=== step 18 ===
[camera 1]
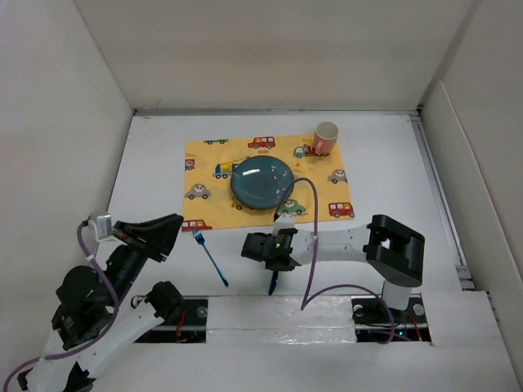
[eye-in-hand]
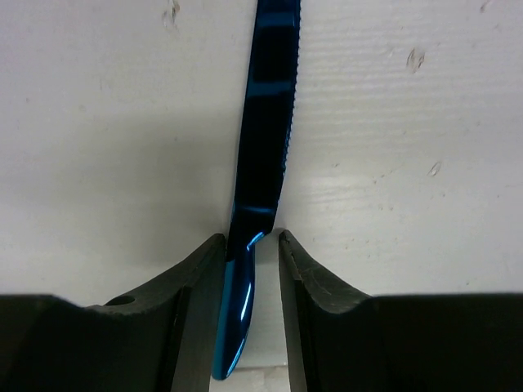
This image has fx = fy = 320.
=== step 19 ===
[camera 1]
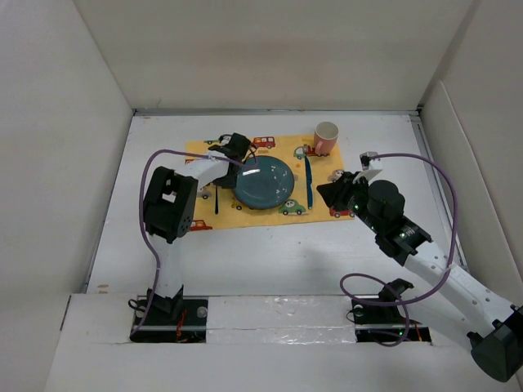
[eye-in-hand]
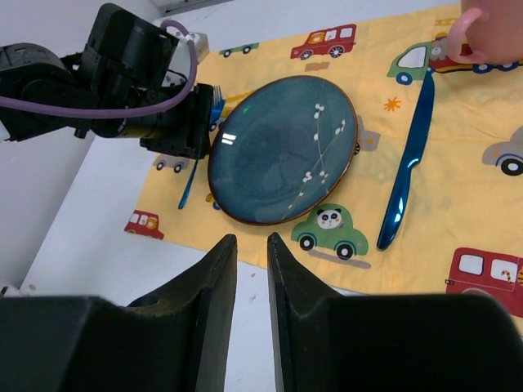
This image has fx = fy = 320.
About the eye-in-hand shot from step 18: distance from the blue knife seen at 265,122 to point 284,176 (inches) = 0.9
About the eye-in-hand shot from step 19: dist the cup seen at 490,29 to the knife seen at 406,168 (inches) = 5.6
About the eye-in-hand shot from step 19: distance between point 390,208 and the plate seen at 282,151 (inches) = 6.3
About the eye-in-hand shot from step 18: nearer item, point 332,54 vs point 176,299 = point 176,299
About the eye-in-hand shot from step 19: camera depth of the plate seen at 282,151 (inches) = 16.8
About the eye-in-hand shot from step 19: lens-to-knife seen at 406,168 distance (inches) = 13.4
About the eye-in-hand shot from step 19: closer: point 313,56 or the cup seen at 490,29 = cup seen at 490,29
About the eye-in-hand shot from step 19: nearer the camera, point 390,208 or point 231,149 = point 390,208
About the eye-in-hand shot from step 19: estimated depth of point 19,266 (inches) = 26.7
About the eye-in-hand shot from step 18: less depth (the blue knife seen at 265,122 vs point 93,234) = blue knife seen at 265,122
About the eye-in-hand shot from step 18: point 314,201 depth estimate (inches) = 5.4
